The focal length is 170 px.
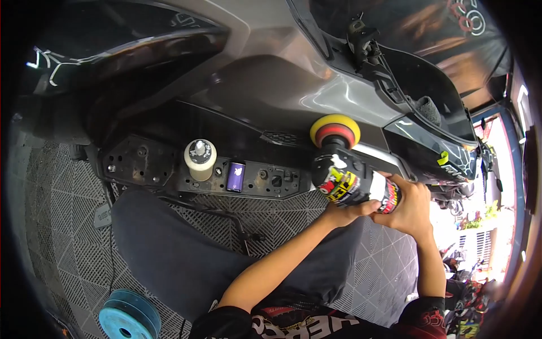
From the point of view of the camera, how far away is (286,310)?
10.98 inches

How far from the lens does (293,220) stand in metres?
0.817

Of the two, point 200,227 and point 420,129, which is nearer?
point 420,129

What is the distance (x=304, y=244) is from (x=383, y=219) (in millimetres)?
156

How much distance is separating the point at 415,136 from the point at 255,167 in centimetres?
41.9

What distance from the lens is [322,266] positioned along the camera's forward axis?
424 millimetres

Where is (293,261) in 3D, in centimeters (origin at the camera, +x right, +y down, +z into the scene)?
(4.3, 17.9, 30.7)

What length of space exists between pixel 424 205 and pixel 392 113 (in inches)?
7.30

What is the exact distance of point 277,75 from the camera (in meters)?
0.237

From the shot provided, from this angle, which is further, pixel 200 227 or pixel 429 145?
pixel 200 227

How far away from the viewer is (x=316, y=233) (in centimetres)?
31.0

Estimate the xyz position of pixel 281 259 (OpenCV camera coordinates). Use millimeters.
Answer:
(18, 169, 298)

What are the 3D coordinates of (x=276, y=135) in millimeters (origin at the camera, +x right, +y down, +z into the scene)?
(10, -74, 369)

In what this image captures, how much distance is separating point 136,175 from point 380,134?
19.09 inches

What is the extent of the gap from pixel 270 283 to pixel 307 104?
0.340m

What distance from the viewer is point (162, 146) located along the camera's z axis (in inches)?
13.16

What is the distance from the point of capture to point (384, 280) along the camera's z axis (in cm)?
105.4

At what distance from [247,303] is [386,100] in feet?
1.542

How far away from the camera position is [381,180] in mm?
250

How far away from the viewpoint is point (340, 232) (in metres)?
0.471
